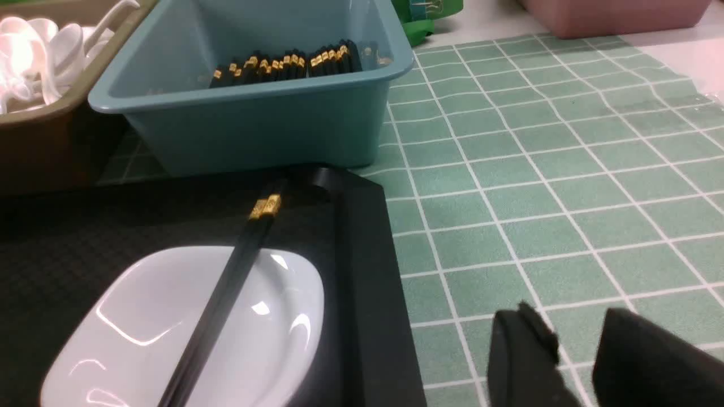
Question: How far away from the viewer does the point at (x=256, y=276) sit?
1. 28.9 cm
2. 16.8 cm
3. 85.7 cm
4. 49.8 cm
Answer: 1

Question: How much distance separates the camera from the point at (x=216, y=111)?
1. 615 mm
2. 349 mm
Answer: 2

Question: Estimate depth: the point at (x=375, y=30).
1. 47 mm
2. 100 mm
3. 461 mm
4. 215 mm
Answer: 3

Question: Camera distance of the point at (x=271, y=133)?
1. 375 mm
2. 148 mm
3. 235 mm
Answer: 1

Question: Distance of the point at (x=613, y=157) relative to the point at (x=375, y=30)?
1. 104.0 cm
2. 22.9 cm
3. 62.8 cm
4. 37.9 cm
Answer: 2

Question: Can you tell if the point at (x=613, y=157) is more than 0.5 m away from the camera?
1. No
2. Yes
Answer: 1

